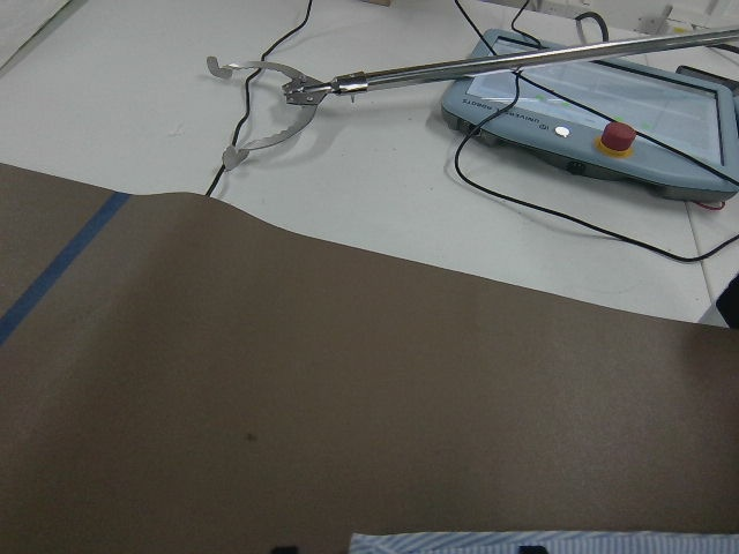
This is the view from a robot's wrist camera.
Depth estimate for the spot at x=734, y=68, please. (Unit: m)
Looks like 0.737 meters.

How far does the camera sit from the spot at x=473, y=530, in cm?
About 19.6 centimeters.

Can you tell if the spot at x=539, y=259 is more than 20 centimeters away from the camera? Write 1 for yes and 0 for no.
1

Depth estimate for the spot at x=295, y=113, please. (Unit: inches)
Around 22.0 inches.

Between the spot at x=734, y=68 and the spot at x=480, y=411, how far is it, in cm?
~76.7 centimeters

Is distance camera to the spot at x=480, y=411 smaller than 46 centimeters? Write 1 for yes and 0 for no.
1

